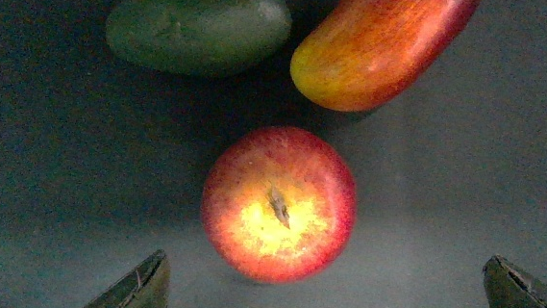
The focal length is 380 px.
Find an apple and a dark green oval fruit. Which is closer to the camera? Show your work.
Apple: pixel (279, 205), depth ≈ 16.4 cm
Dark green oval fruit: pixel (198, 20), depth ≈ 19.0 cm
Compare the depths: 16.4 < 19.0
Closer: apple
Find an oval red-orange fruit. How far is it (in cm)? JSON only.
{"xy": [386, 26], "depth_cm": 19.5}
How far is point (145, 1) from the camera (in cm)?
18.9
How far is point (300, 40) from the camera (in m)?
0.239
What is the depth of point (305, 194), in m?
0.164
